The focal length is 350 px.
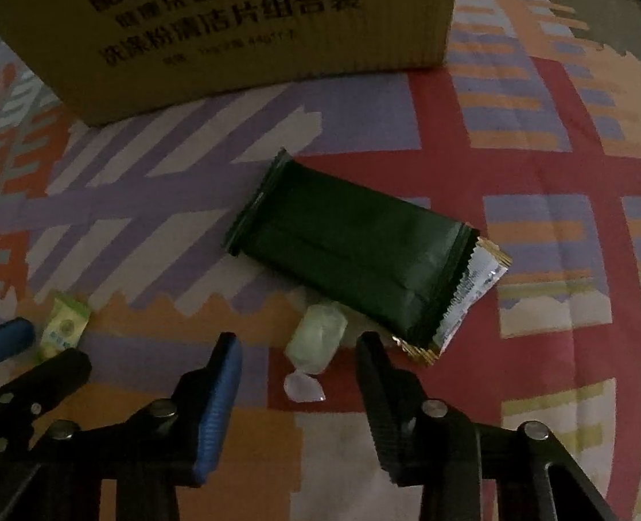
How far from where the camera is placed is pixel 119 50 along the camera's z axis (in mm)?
134

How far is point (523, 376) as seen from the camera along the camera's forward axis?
11.9cm

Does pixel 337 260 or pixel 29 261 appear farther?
pixel 29 261

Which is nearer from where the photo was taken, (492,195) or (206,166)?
(492,195)

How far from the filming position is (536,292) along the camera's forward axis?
12.8 centimetres

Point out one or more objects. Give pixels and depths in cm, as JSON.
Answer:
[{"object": "dark green bar wrapper", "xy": [351, 253], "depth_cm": 12.9}, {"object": "small pale wrapped candy", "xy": [315, 337], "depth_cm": 12.5}]

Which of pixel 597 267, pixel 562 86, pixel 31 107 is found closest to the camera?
pixel 597 267

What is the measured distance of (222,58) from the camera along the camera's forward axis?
0.153 metres

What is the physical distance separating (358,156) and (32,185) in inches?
9.12

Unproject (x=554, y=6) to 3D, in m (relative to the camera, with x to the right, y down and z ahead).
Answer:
(0.194, -0.199, 0.181)

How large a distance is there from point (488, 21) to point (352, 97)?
0.125m

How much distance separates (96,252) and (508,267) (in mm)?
200

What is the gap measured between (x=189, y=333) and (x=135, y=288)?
0.126 feet

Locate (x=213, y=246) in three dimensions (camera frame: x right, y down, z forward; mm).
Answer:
(-48, -6, 154)

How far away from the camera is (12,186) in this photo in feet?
0.651

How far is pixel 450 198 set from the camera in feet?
0.478

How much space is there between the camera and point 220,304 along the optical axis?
0.476 feet

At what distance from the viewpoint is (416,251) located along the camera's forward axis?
5.01 inches
